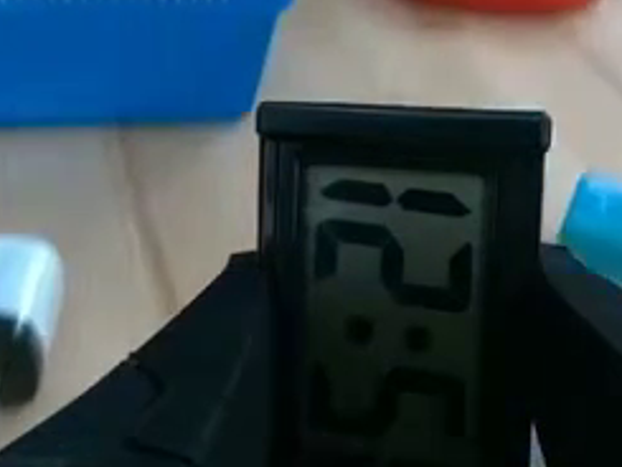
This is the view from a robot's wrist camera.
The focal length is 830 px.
> depth from camera for the spot at pixel (24, 82)
In meters, please. Tell me briefly.
About 0.288m from the camera.
> What's the length of the vector from the spot at pixel (290, 343) to the spot at pixel (615, 331) in meters? Tell me briefly.
Close to 0.040m.
> Which of the spot at pixel (290, 343) and the spot at pixel (77, 369) is at the front, depth-wise? Tell me briefly.
The spot at pixel (290, 343) is the nearer one.
> What's the camera's distance to the spot at pixel (270, 356) in meters? Tell me briefly.
Estimated at 0.090m.
> At what distance from the camera does the spot at pixel (404, 293) appear in meters? Tell me briefly.
About 0.101m from the camera.
